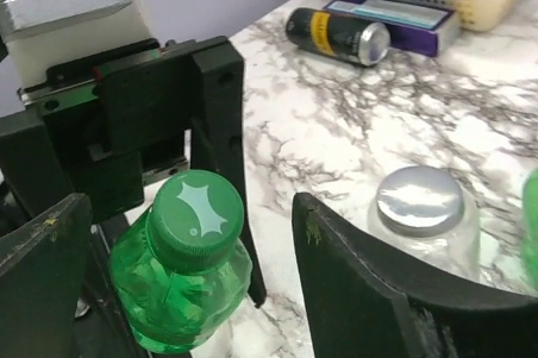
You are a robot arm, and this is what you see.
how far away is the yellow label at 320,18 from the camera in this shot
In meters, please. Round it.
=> 0.64 m
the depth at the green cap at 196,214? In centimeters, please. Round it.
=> 15 cm
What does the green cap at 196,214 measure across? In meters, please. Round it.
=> 0.03 m
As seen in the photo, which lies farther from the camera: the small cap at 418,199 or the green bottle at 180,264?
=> The small cap
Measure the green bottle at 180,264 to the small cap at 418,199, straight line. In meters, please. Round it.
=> 0.21 m
